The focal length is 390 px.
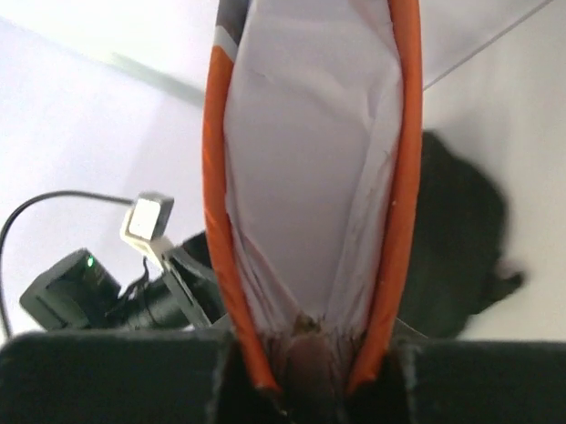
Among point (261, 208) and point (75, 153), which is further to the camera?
point (75, 153)

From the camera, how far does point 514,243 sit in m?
0.393

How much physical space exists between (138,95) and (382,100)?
964 mm

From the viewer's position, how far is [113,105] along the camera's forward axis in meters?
0.917

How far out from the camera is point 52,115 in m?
0.868

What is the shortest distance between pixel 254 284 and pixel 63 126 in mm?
940

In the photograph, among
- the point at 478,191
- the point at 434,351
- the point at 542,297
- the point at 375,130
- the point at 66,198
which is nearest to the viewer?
the point at 434,351

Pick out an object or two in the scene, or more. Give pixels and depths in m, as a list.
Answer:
- book (317, 146): 0.079 m
- bag (457, 247): 0.398 m

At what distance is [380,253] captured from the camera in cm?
7.5

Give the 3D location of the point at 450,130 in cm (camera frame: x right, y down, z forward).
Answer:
(25.0, -12.1, 56.3)

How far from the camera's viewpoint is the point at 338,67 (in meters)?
0.082

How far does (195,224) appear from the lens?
3.070ft

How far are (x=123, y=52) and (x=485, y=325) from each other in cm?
88.9

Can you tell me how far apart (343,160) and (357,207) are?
1.0 cm

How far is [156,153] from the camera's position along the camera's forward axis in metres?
0.932

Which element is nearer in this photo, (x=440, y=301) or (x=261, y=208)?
(x=261, y=208)

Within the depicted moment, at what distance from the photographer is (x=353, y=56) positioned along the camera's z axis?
82mm

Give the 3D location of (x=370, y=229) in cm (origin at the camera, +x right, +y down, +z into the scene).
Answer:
(1.7, 0.3, 7.5)
